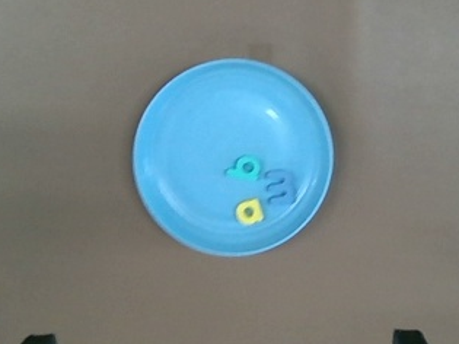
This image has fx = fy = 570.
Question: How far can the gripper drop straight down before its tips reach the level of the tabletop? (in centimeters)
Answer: 42.4 cm

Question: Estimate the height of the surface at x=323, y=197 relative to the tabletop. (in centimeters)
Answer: 2.3 cm

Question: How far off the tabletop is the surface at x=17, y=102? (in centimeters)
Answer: 0.0 cm

